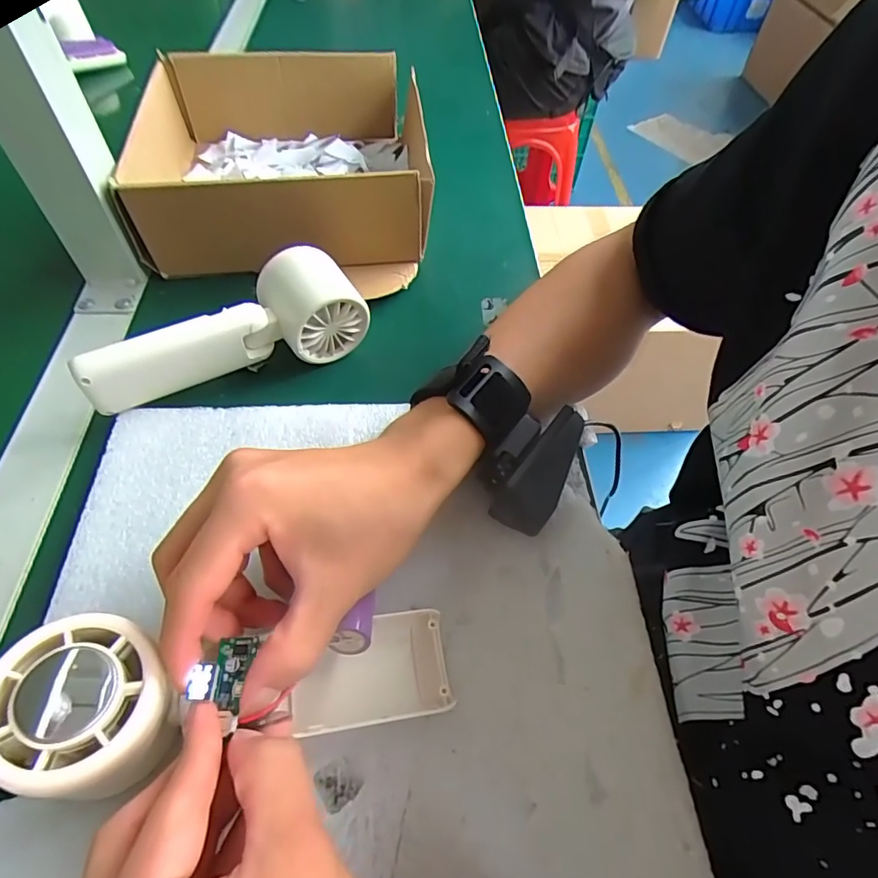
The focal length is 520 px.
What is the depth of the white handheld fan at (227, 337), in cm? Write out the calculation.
Edges: (98, 413), (351, 282)
True span ≈ 17.3 cm
Span in the image = sqrt((351 - 98)^2 + (413 - 282)^2) = 285 px
Distance = focal length * true span / span in the image = 520 * 17.3 / 285 = 31.6 cm
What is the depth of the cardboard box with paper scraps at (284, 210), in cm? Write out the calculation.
Edges: (113, 175), (434, 175)
True span ≈ 26.1 cm
Span in the image = 434 - 113 = 321 px
Distance = focal length * true span / span in the image = 520 * 26.1 / 321 = 42.3 cm
